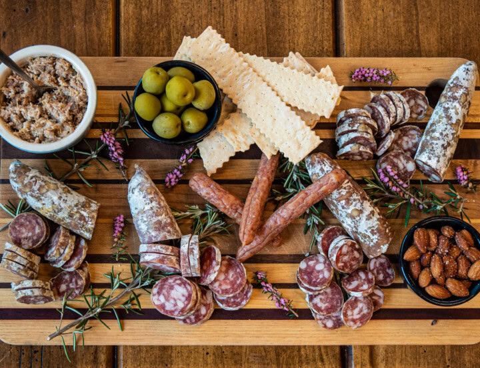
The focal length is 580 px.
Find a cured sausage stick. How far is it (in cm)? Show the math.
Location: (291, 212)
Edges: (237, 258), (342, 170)
Size in the image = √((342 − 237)² + (258 − 170)²) = 137 px
True size ≈ 13.5 cm
Depth = focal length × true size / size in the image = 580 × 13.5 / 137 = 57.2 cm
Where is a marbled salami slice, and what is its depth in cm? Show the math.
Location: (209, 264)
Edges: (205, 285), (213, 246)
Size in the image = √((213 − 205)² + (285 − 246)²) = 40 px
True size ≈ 4.0 cm
Depth = focal length × true size / size in the image = 580 × 4.0 / 40 = 58.0 cm
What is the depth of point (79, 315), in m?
0.59
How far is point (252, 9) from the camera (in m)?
0.64
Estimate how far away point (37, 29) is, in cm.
63.4
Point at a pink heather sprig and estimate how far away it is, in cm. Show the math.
Location: (374, 75)
Edges: (350, 74), (399, 77)
Size in the image = √((399 − 350)² + (77 − 74)²) = 49 px
True size ≈ 5.2 cm
Depth = focal length × true size / size in the image = 580 × 5.2 / 49 = 61.6 cm
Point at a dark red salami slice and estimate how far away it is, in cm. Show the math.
Location: (175, 296)
Edges: (151, 291), (197, 301)
Size in the image = √((197 − 151)² + (301 − 291)²) = 47 px
True size ≈ 4.6 cm
Depth = focal length × true size / size in the image = 580 × 4.6 / 47 = 56.8 cm
